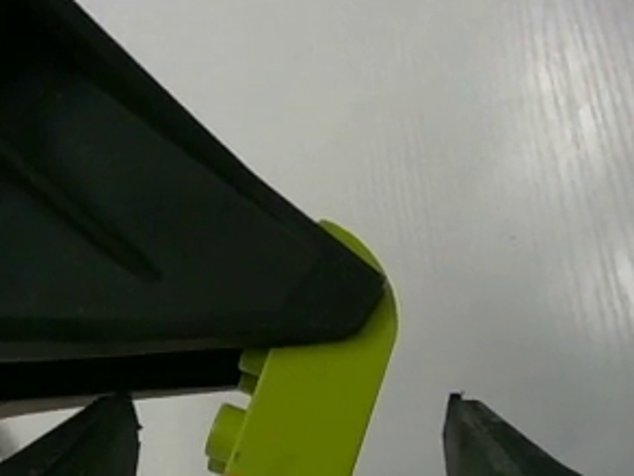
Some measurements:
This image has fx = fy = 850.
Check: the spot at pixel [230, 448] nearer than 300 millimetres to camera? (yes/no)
Yes
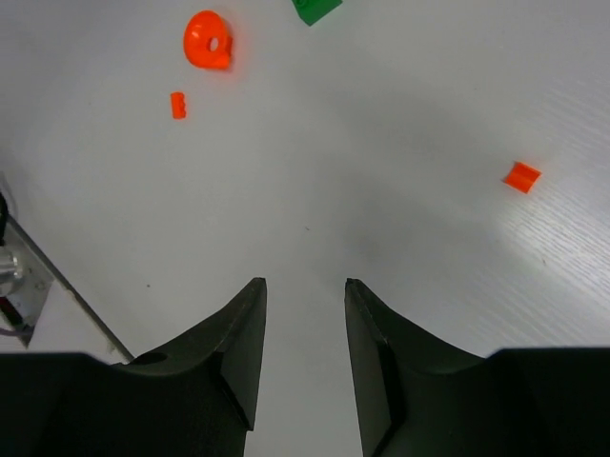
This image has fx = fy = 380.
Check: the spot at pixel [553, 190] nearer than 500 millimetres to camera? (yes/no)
Yes
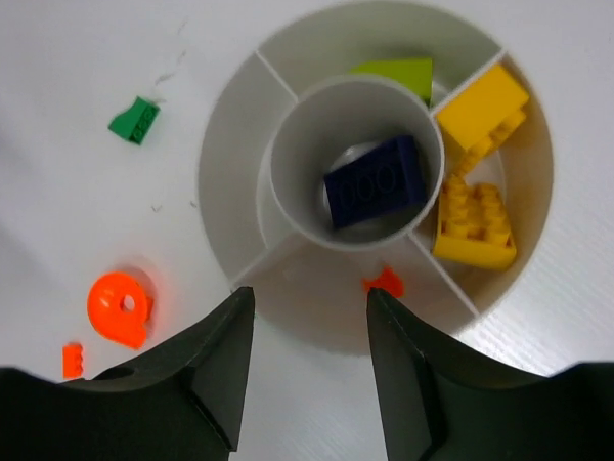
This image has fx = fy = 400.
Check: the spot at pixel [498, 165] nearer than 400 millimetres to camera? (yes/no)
Yes
